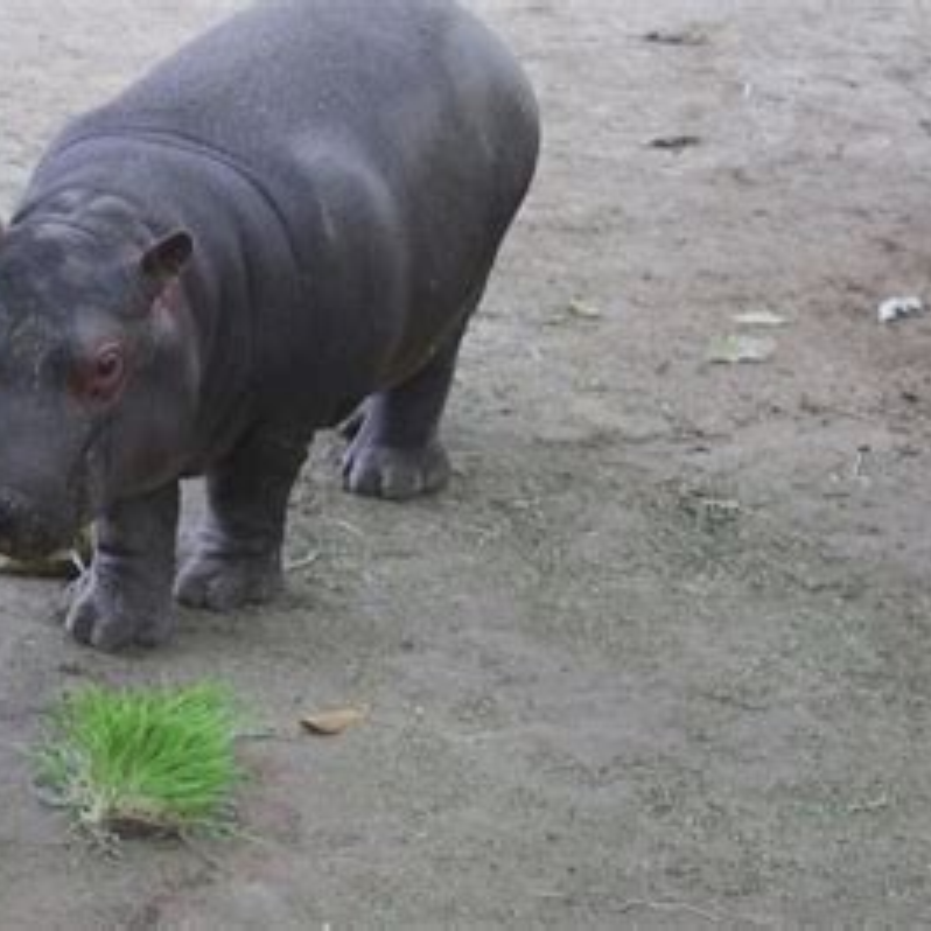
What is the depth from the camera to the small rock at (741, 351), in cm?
557.4
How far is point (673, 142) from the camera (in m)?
7.121
